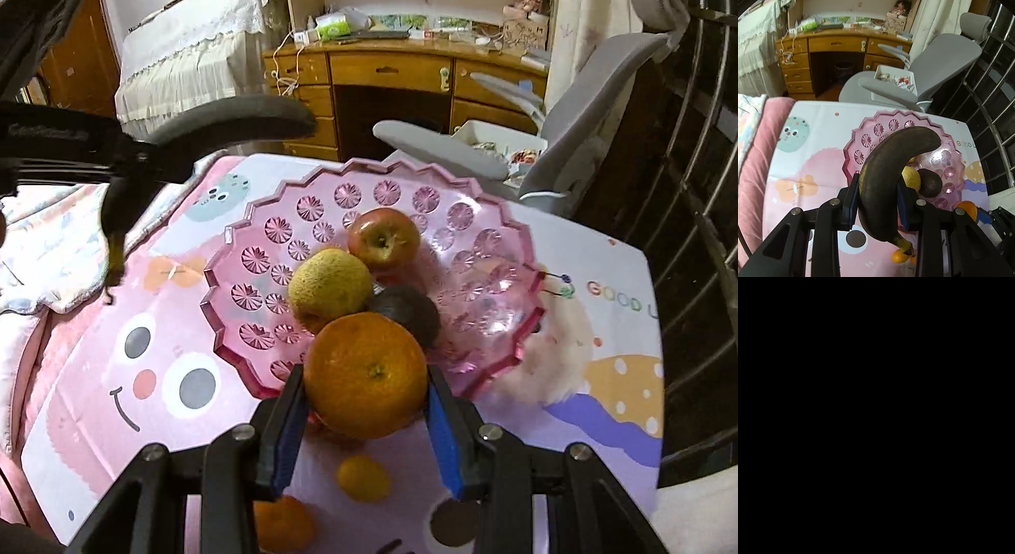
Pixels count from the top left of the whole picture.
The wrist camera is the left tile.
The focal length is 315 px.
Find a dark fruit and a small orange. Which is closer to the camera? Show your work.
Dark fruit: at (408, 313), depth ≈ 20.5 cm
Small orange: at (282, 521), depth ≈ 15.3 cm
Compare the depths: 15.3 < 20.5
Closer to the camera: small orange
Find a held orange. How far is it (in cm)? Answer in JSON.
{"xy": [366, 373], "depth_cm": 10.0}
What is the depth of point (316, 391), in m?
0.101
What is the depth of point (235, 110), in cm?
13.6
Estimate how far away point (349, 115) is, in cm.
126.8
